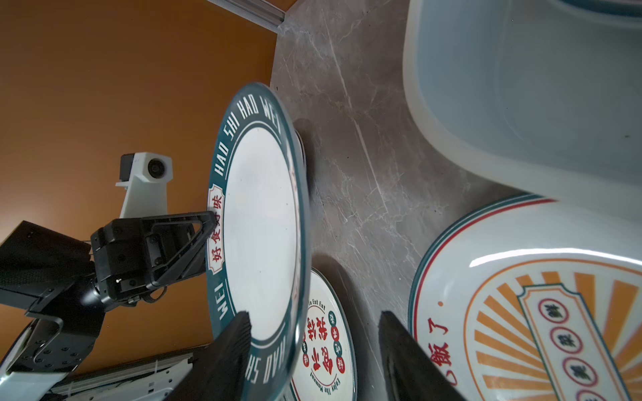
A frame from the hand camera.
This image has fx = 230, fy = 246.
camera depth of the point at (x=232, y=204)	7.9 inches
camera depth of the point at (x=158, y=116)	22.0 inches
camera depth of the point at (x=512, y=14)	5.9 inches
